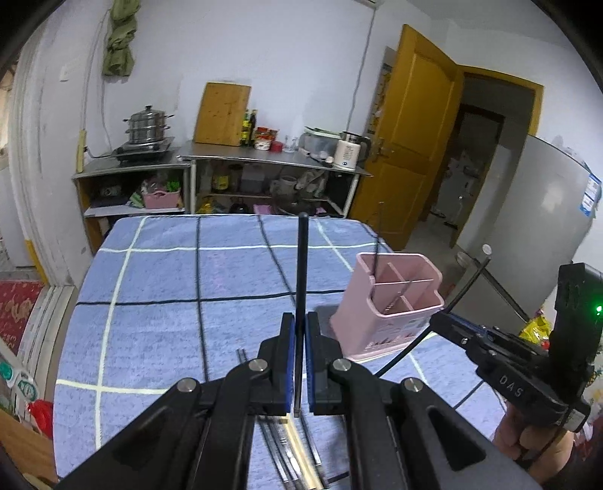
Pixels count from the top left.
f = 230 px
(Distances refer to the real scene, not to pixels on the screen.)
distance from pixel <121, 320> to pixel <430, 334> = 569 millimeters
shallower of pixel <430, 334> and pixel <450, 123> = pixel <430, 334>
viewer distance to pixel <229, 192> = 1525 millimeters
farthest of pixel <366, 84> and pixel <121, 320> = pixel <366, 84>
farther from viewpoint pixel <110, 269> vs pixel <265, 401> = pixel <110, 269>
